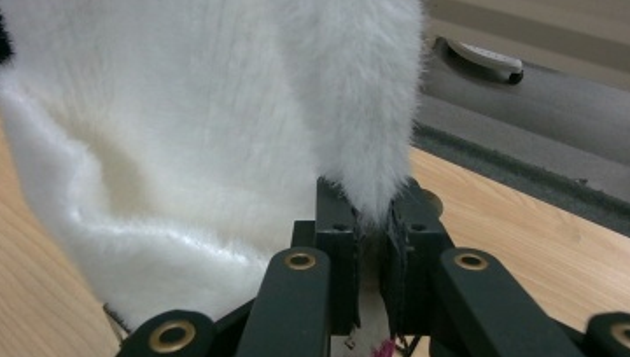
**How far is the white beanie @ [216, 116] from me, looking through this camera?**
Roughly 0.157m from the viewpoint.

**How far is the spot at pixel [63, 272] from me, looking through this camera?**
Roughly 0.356m from the viewpoint.

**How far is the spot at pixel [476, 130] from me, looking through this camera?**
Roughly 1.454m from the viewpoint.

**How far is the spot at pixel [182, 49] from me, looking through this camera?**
Roughly 0.149m from the viewpoint.

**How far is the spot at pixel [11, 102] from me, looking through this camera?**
Roughly 0.178m from the viewpoint.

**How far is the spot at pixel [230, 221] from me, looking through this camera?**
Roughly 0.169m from the viewpoint.

